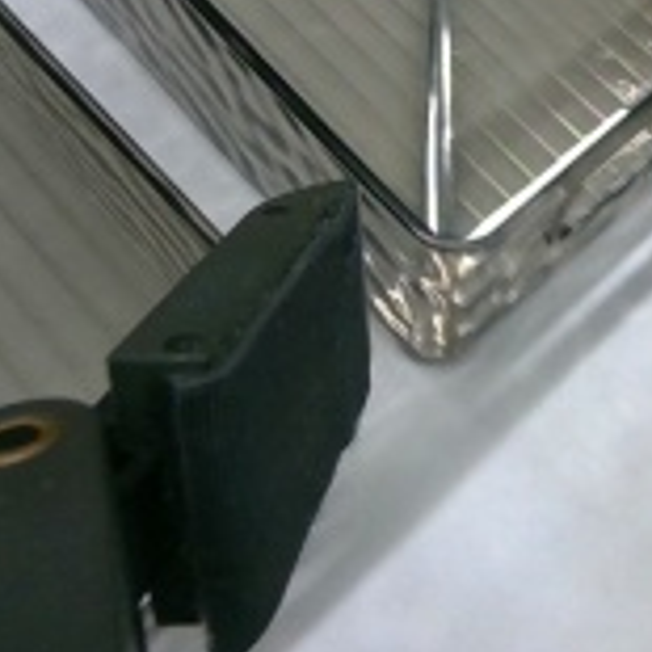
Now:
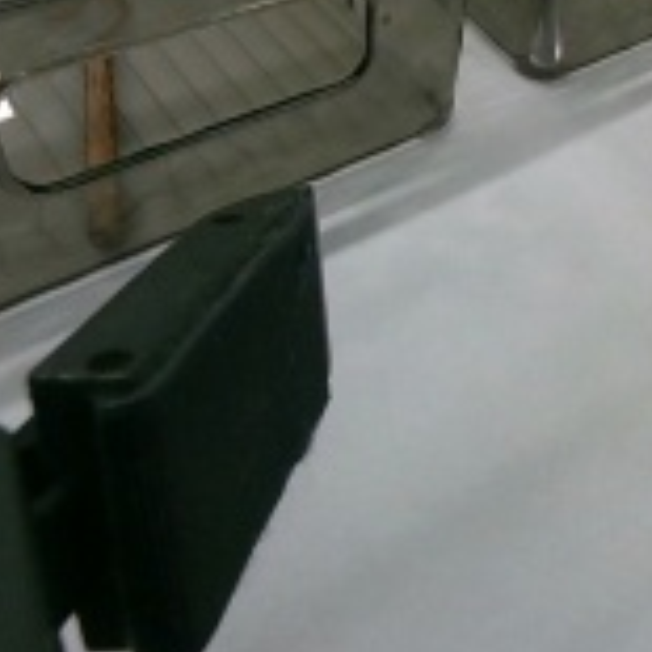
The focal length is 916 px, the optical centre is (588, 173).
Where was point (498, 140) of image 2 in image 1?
[384, 486]
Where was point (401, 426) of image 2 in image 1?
out of view
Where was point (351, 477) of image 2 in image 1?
out of view
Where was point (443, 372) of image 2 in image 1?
out of view
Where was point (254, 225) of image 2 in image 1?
on the gripper
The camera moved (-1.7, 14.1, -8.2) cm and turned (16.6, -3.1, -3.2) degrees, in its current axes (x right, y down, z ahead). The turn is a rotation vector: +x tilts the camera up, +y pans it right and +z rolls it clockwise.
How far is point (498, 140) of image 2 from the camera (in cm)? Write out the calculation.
Same point in image 1: (384, 486)
Lens distortion: small
Without the rotation = (384, 486) rotated by (-16.6, 3.1, 3.2) degrees = (380, 806)
Parallax in y = 806 - 140 = 666 px
Pixels from centre = 806 - 173 = 633 px
Depth = (focal length * move down - pixels from centre * move ahead) / parallax = (916 * 14.1 - 633 * (-8.2)) / 666 = (12915.6 - (-5190.6)) / 666 = 18106.2 / 666 = 27.2 cm
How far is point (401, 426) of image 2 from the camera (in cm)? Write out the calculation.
Same point in image 1: out of view, so can't triangulate
Depth ≈ 20.0 cm
